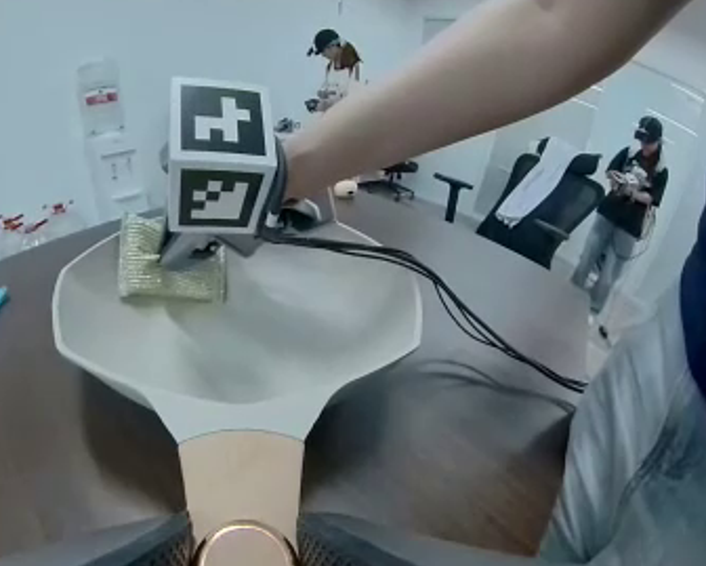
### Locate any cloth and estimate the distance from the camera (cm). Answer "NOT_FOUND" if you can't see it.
column 143, row 274, 28.0 centimeters

